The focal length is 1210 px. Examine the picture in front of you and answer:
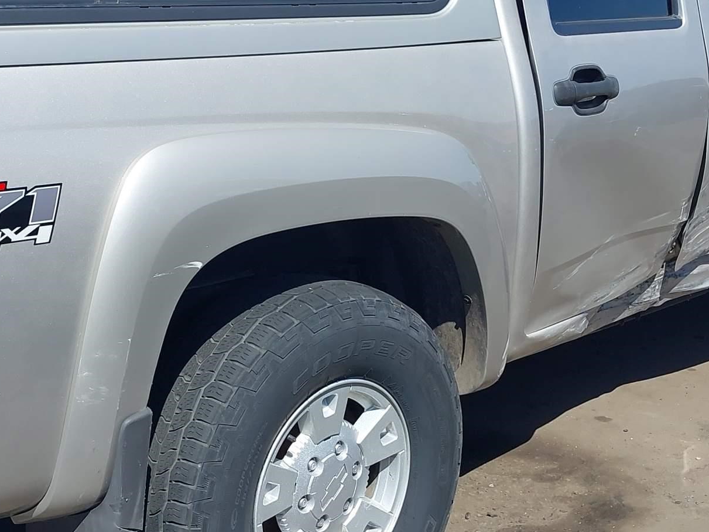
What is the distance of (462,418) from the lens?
4.21 m

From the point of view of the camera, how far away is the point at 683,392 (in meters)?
4.96

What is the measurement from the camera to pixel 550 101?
3.33m

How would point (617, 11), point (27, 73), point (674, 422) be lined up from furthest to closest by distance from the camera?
point (674, 422) > point (617, 11) > point (27, 73)

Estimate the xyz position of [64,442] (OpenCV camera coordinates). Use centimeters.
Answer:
(-57, 35, 239)

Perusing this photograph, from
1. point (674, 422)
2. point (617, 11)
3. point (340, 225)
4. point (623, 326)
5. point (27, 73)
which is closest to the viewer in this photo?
point (27, 73)

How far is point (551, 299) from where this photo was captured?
3.57m

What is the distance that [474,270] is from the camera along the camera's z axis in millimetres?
3198

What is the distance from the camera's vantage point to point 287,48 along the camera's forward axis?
2703mm

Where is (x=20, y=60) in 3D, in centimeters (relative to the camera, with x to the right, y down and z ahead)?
(-63, -39, 222)

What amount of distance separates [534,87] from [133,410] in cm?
147

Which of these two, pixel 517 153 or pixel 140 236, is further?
pixel 517 153

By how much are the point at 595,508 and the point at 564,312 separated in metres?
0.71

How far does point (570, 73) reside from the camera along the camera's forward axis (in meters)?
3.40

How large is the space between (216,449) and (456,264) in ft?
3.10

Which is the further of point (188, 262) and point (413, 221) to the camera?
point (413, 221)

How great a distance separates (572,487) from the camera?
4120 mm

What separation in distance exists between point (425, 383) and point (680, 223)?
137 centimetres

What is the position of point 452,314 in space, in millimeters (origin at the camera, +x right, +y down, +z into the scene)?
(261, 128, 3325)

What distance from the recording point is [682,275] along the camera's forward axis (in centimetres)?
417

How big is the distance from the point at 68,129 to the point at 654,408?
10.3ft

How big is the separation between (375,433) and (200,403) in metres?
0.56

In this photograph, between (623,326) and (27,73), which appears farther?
(623,326)
